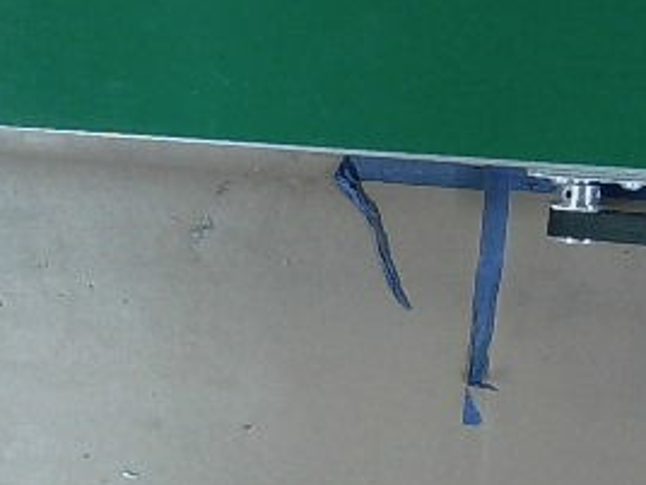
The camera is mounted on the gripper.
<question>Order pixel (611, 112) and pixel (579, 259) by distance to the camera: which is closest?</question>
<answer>pixel (611, 112)</answer>
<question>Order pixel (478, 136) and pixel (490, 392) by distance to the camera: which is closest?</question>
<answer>pixel (478, 136)</answer>
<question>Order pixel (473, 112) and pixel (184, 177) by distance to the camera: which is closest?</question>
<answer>pixel (473, 112)</answer>
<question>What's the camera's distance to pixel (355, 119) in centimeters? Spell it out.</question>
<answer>thirty-eight centimetres</answer>
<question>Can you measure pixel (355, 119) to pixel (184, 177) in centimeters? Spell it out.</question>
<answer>ten centimetres</answer>
